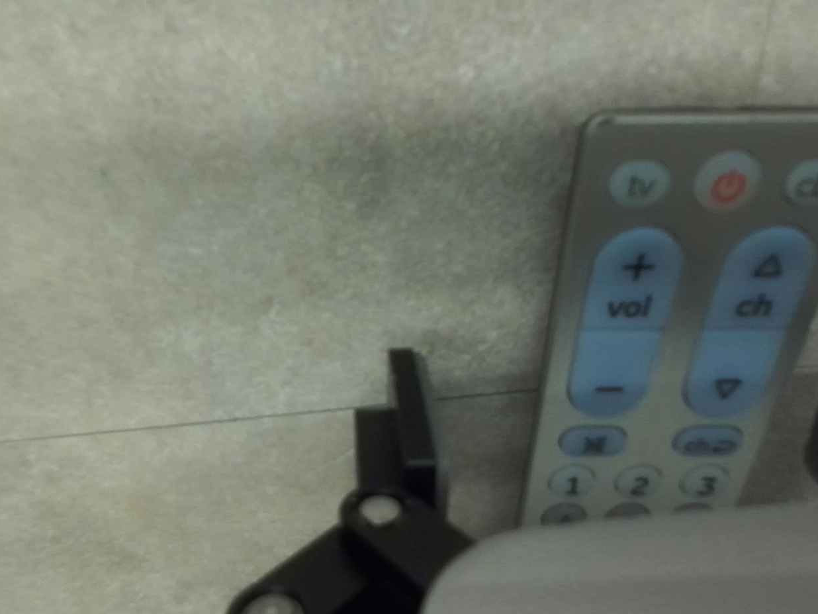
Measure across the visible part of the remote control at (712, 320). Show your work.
Physical size ~ 4.8 cm
Endpoints: (554, 294), (804, 335)
Size in the image = sqrt((804 - 554)**2 + (335 - 294)**2) = 253 px
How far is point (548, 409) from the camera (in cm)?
14.4
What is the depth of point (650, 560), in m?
0.077
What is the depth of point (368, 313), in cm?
15.4
